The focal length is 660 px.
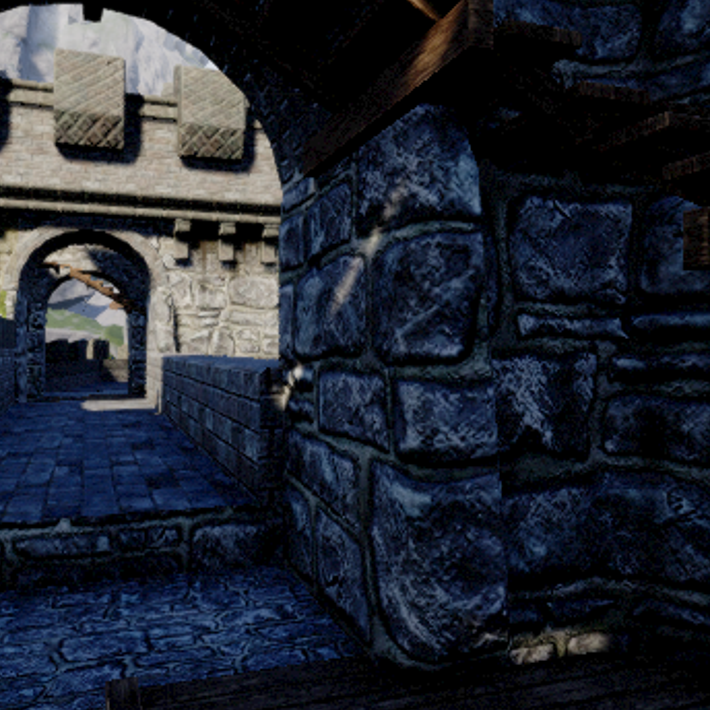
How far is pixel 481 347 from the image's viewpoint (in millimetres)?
3182

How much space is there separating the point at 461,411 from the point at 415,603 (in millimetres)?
920

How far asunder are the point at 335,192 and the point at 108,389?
77.6 feet

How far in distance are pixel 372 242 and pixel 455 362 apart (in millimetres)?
811

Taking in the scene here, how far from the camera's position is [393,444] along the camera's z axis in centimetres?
326

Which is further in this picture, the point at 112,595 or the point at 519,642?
the point at 112,595

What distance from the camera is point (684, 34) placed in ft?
11.8

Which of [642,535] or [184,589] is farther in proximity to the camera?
[184,589]

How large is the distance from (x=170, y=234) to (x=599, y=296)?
39.9ft

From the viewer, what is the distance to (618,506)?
148 inches

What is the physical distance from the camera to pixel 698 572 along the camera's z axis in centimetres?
359

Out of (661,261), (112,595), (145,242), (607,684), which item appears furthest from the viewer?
(145,242)

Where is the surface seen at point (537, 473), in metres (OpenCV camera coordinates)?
(0.95, 0.63, 3.61)

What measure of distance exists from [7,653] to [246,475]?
221cm

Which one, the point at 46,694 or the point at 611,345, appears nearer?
the point at 46,694

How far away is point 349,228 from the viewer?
12.4 feet

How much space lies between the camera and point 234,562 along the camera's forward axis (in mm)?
4902

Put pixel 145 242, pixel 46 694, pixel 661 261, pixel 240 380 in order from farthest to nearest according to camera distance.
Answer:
pixel 145 242, pixel 240 380, pixel 661 261, pixel 46 694

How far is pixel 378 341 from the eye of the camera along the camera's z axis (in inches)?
134

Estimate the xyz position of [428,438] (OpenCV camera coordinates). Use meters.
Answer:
(0.33, 0.38, 3.10)

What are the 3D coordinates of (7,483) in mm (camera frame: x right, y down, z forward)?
(-3023, 1115, 5508)

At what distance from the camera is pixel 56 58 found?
12456mm

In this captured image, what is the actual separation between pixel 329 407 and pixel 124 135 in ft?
36.9
